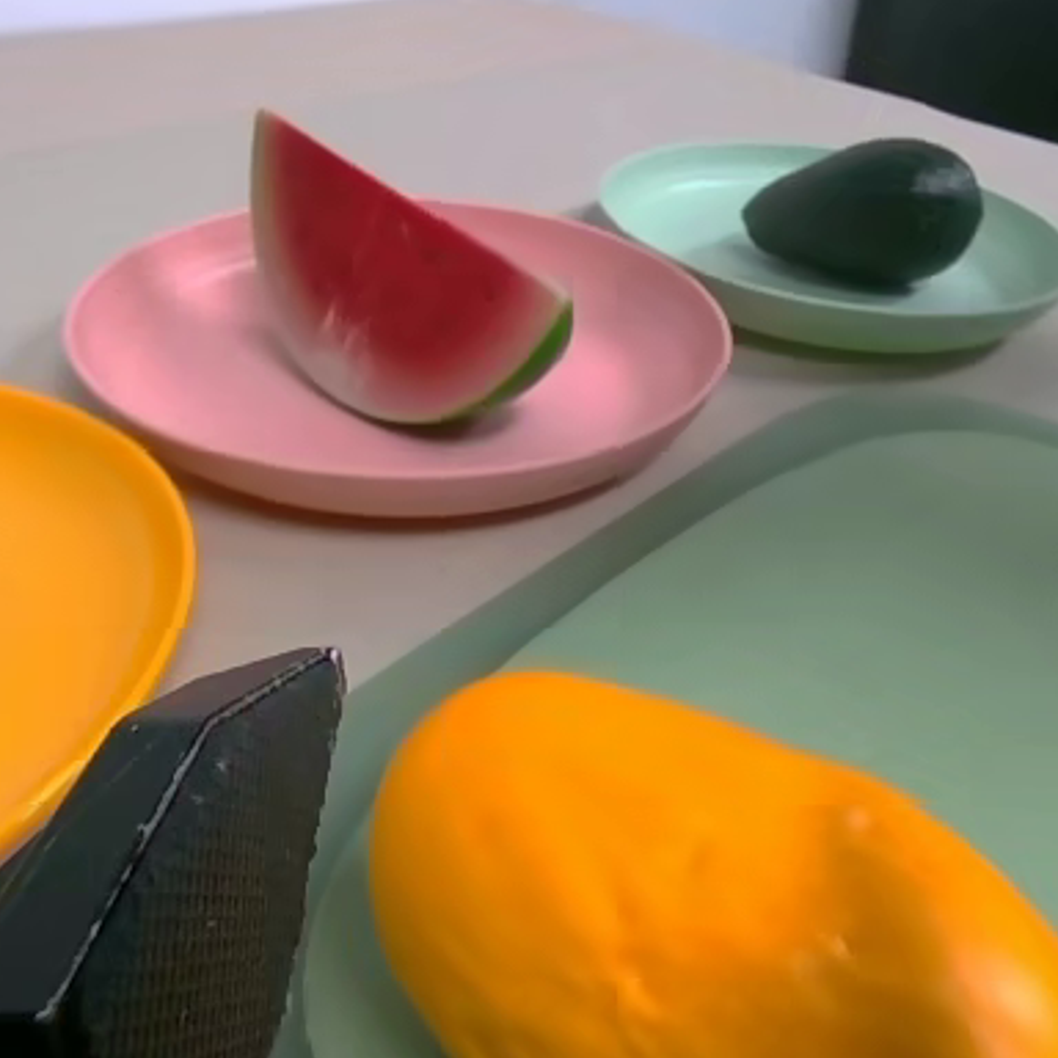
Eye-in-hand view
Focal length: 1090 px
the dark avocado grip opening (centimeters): 7.6
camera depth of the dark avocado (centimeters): 38.5
